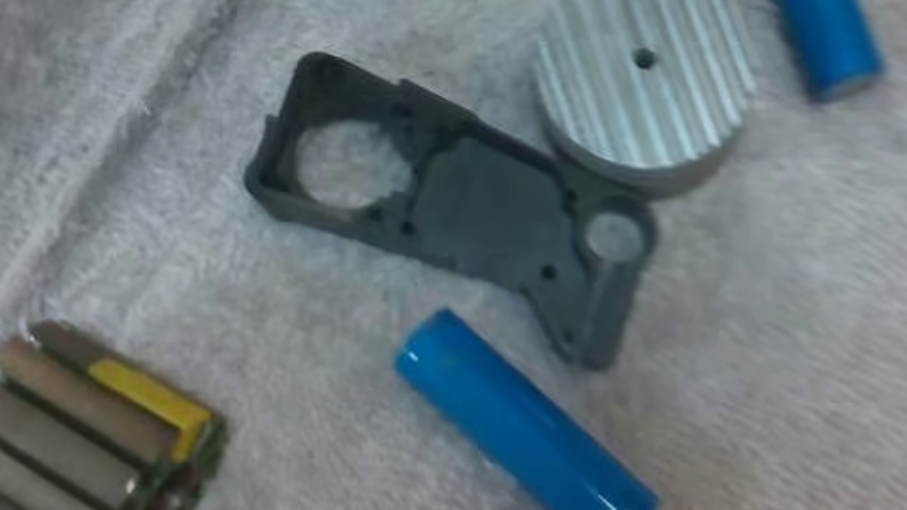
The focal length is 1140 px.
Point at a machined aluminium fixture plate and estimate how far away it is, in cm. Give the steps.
Pixel: (642, 53)
Opposite edges: (543, 30), (746, 111)
Size in the image = √((746 - 543)² + (111 - 30)²) = 219 px
Real size ≈ 4.7 cm
Depth = focal length · real size / size in the image = 1140 · 4.7 / 219 = 24.5 cm
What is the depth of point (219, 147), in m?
0.26
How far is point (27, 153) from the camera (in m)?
0.26
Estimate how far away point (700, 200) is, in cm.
26.3
